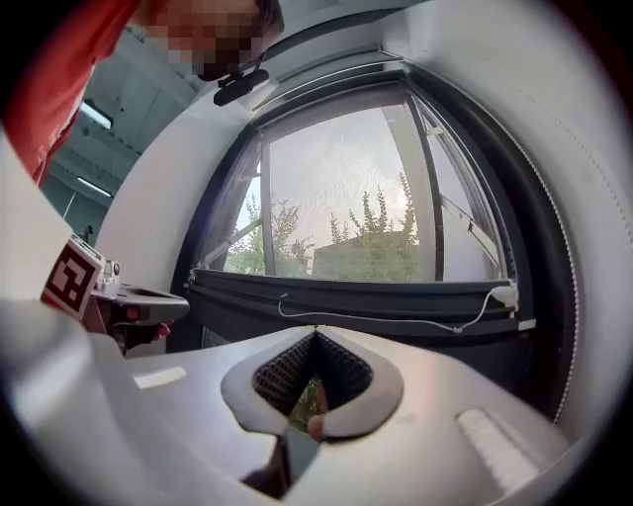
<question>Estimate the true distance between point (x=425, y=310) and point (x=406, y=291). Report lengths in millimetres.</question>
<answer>Roughly 32 mm in a straight line.</answer>
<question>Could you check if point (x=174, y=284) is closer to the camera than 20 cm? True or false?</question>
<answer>False</answer>
